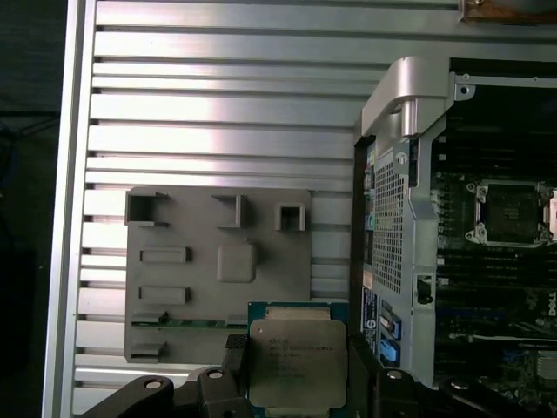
The camera sees the spot at pixel x=506, y=218 at a depth of 38.8 centimeters.
Taking depth into account, the spot at pixel x=394, y=301 and the cpu at x=298, y=362 are 15.8 centimeters apart.
Of the cpu at x=298, y=362 and the spot at pixel x=394, y=301, the shallower in depth is the cpu at x=298, y=362.
Straight-line distance, the spot at pixel x=187, y=92 to the spot at pixel x=279, y=161: 14.3 centimeters.
In camera coordinates, the spot at pixel x=168, y=144 has a depth of 42.3 centimeters.
The spot at pixel x=187, y=92 appears at a camera distance of 42.6 centimeters.
The spot at pixel x=291, y=245 has a depth from the camera of 40.8 centimeters.
